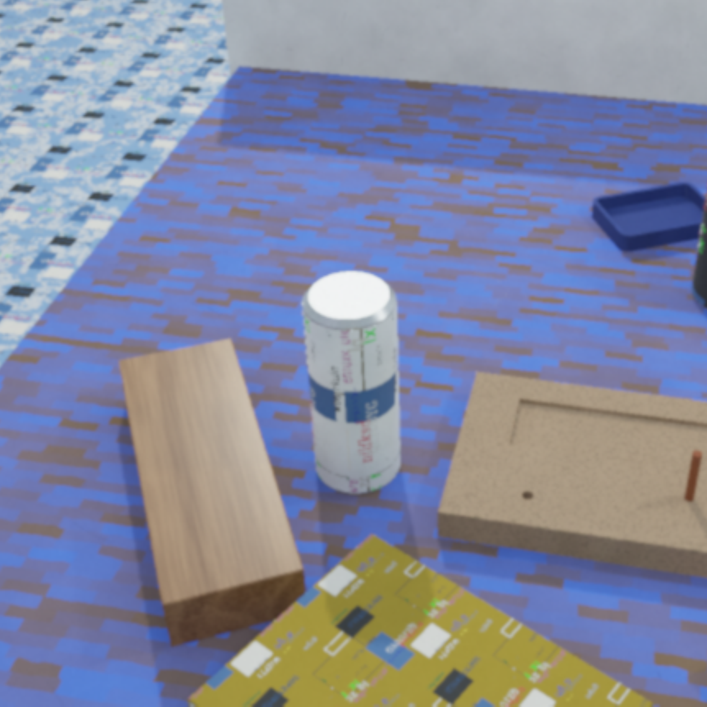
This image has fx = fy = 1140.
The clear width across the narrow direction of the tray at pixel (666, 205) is 5.8 cm.
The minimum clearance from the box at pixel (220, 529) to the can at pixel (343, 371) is 3.0 cm.
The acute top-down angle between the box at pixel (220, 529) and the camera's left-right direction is 75 deg.
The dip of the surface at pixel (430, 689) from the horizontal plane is 0 deg.
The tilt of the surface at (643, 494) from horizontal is 0 deg.
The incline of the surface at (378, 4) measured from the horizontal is 90 deg.
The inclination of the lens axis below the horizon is 38 deg.
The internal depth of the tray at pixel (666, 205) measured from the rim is 1.2 cm.
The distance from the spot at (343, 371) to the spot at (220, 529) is 11.0 cm.
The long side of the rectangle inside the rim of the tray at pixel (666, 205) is 8.7 cm.
